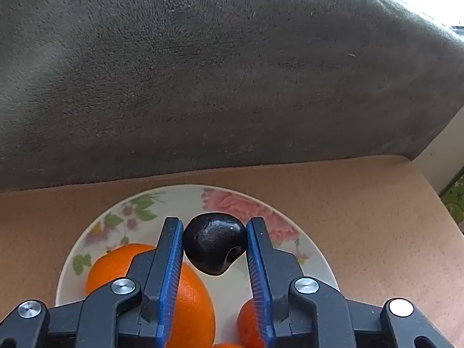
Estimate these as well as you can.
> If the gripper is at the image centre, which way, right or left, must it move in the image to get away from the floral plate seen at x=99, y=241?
right
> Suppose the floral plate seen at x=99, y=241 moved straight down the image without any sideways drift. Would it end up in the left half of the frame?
yes
